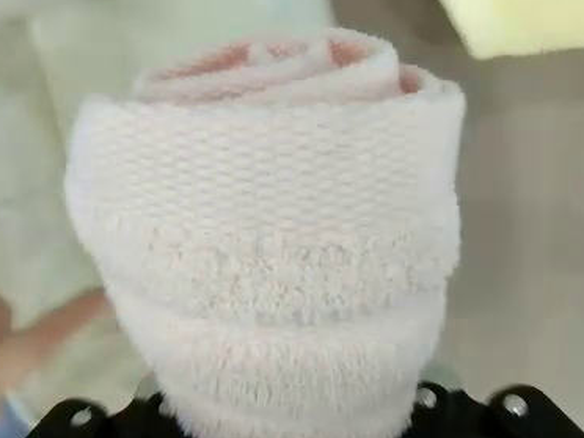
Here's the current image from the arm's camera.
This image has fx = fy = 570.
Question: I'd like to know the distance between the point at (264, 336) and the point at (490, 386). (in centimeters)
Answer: 38

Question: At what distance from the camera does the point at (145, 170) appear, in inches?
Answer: 3

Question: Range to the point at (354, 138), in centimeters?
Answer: 8

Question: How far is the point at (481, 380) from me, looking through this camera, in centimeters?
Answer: 41

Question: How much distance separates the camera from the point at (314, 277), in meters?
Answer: 0.08

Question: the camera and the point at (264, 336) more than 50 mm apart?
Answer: yes

